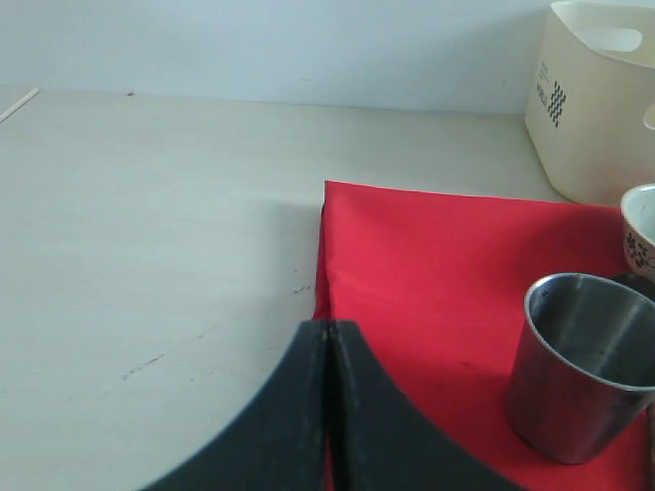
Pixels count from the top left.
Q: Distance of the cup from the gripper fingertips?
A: 240 mm
